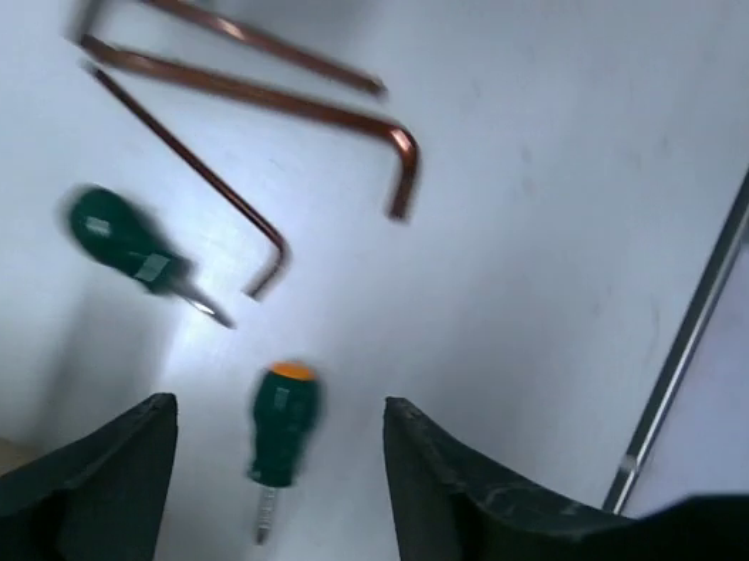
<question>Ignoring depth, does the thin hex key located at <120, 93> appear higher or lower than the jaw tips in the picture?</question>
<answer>Higher</answer>
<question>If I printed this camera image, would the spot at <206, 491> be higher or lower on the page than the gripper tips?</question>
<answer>Lower</answer>
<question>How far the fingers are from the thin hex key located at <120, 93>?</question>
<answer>Around 8.7 inches</answer>
